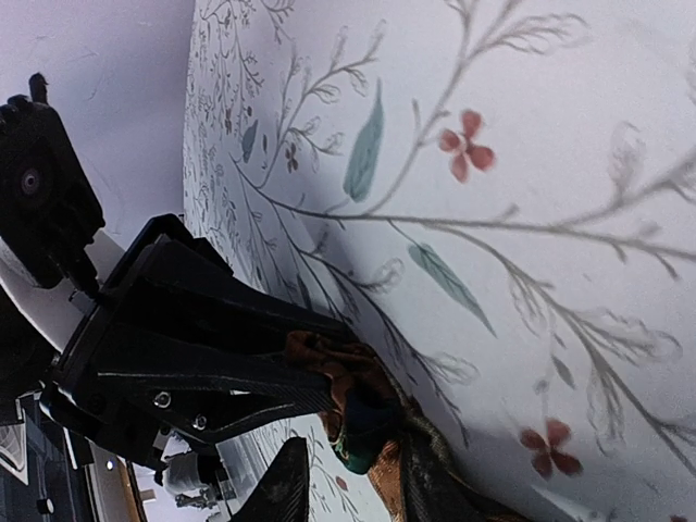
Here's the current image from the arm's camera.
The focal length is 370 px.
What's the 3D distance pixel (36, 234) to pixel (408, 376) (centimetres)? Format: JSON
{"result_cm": 11.3}

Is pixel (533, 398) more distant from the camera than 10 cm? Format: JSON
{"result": false}

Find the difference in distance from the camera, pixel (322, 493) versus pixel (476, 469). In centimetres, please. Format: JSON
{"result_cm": 9.8}

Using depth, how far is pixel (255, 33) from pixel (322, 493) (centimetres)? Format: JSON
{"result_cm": 24.7}

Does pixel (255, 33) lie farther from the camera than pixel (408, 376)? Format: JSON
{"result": true}

